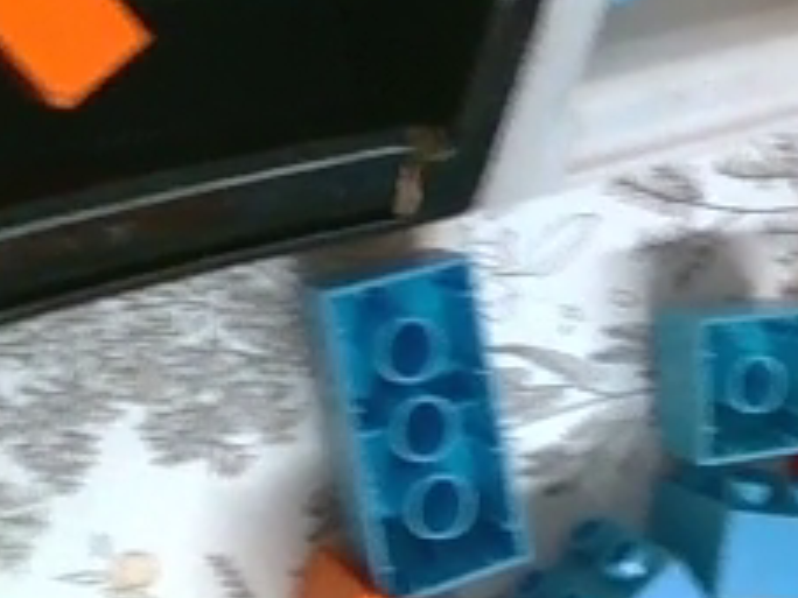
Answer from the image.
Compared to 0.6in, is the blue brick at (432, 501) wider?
Yes
